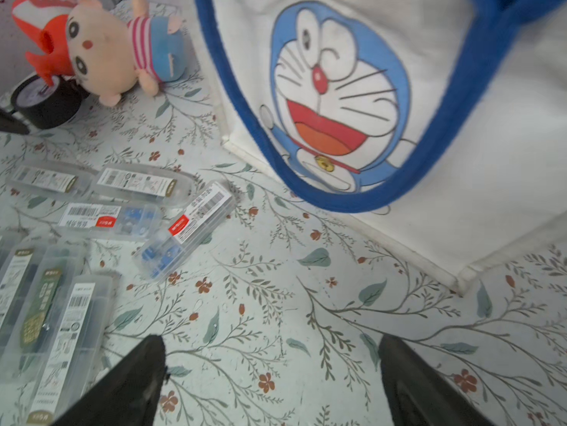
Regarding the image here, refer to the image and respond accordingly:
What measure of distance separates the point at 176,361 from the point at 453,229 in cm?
26.8

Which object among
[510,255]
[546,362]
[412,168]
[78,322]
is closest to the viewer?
[412,168]

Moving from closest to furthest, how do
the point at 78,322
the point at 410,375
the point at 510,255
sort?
1. the point at 410,375
2. the point at 510,255
3. the point at 78,322

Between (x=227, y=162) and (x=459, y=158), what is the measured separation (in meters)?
0.27

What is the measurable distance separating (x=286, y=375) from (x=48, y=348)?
22.9cm

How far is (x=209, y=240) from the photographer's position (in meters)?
0.30

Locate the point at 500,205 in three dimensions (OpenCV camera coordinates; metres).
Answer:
(0.134, -0.005, 0.166)

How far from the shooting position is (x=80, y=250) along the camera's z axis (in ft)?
0.98

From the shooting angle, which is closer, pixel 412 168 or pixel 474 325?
pixel 412 168

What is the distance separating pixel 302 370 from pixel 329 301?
62mm

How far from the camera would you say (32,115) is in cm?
38.9

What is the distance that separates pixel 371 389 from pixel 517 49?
9.28 inches

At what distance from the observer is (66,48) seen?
40.2cm

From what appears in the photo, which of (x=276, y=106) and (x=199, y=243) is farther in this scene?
(x=199, y=243)

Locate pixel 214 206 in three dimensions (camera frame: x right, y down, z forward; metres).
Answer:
(-0.083, -0.008, 0.300)

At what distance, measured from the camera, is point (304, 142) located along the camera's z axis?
0.738 feet

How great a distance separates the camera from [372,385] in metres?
0.23

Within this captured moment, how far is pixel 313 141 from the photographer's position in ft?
0.70

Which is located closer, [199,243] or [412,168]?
[412,168]

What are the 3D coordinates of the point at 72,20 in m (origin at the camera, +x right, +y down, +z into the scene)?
(-0.308, -0.261, 0.354)

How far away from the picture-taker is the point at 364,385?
229 millimetres

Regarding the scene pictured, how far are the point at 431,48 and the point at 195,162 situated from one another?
0.30 m

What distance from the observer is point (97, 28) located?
1.151ft
